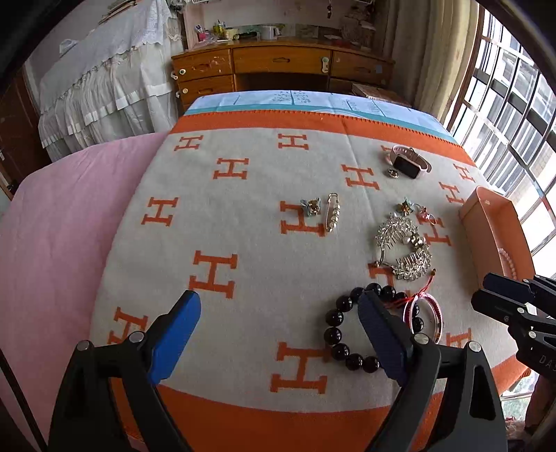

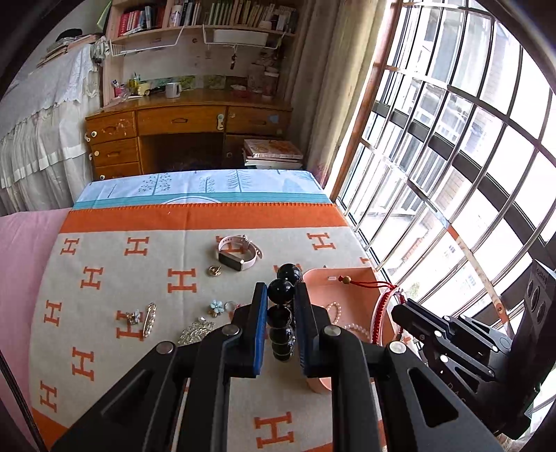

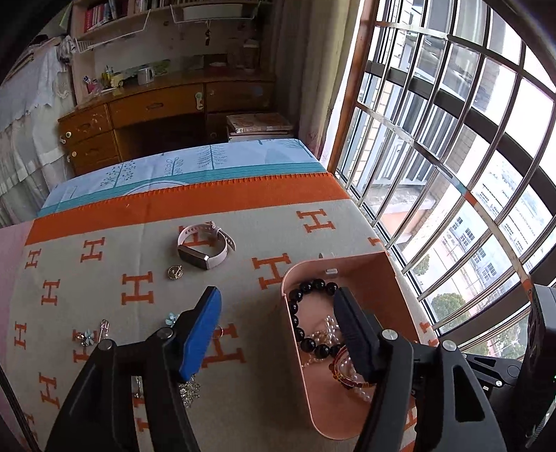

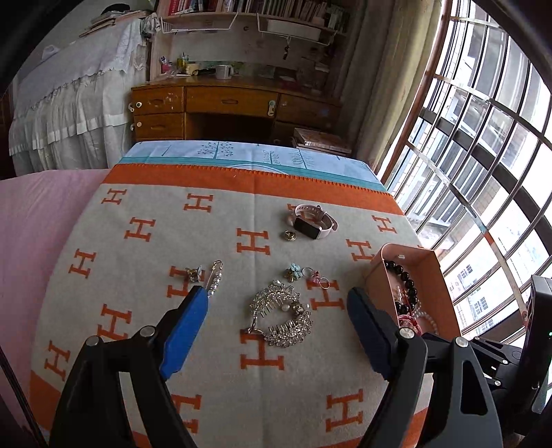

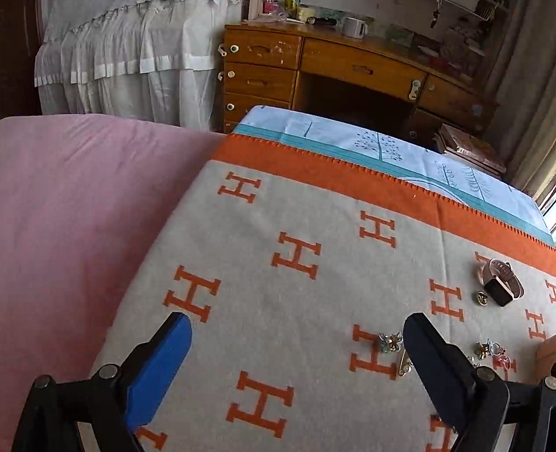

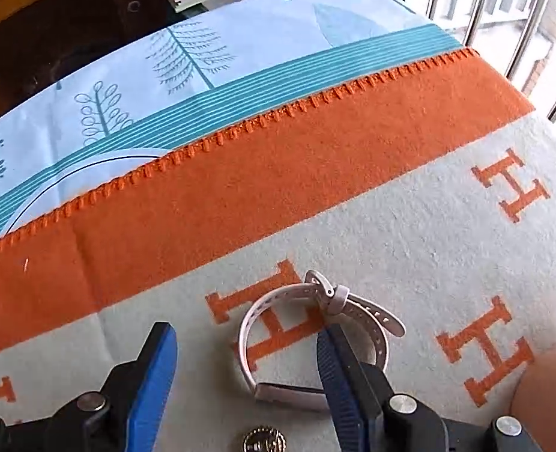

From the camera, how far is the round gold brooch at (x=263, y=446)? 14.2 cm
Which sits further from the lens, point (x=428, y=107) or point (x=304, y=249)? point (x=428, y=107)
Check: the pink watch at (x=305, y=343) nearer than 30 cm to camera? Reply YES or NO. YES
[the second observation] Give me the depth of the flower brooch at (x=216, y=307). 27.4 cm
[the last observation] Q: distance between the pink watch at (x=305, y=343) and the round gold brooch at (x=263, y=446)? 5.1 cm
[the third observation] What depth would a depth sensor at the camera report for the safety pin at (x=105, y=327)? 17.1 cm
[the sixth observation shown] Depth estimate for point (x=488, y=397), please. 14.9 cm
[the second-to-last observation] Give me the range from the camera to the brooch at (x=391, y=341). 20.5 cm
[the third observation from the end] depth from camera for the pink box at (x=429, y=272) 28.2 cm
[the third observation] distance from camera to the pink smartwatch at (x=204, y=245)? 27.1 cm
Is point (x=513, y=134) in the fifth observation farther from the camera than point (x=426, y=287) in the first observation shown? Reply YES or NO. YES
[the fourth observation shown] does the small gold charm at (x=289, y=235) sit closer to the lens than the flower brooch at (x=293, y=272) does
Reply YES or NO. NO
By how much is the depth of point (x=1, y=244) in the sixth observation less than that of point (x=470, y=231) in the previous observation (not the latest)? 12.4 cm
